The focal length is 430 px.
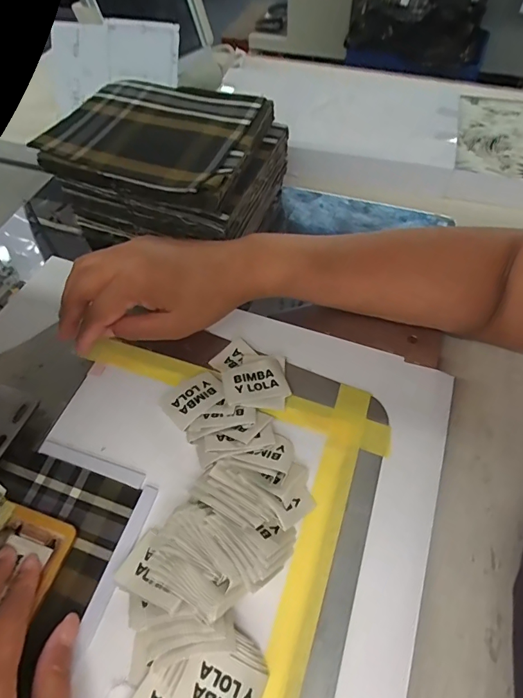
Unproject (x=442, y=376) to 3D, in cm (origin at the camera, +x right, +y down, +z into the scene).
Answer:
(14.8, 2.2, 35.2)

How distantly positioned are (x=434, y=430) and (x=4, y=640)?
29.9 centimetres

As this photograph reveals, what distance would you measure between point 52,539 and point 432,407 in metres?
0.289

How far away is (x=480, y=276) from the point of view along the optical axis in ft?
1.070

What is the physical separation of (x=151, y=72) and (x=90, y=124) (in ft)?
0.473

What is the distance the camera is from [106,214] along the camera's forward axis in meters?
0.397

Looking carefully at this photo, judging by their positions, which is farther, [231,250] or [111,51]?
[111,51]

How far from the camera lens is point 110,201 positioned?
0.378 m

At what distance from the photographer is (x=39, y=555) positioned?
0.277 meters

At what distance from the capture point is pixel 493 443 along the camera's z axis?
1.099 feet

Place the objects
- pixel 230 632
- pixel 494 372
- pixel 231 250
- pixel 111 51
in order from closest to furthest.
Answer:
pixel 230 632
pixel 231 250
pixel 494 372
pixel 111 51

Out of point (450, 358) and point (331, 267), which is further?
point (450, 358)

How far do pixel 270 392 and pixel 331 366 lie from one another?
0.059 m

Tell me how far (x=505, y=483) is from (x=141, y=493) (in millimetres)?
265

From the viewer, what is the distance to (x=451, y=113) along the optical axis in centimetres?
53.0

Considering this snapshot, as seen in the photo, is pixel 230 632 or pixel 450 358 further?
pixel 450 358

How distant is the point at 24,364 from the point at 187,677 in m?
0.259

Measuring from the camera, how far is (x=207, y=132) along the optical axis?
1.251 ft

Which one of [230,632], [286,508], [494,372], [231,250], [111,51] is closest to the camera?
[230,632]

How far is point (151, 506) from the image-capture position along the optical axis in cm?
29.5

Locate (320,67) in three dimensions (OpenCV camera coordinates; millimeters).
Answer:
(98, -465, 711)

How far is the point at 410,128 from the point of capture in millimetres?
702

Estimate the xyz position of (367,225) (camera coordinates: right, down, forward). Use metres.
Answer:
(0.112, -0.130, 0.451)
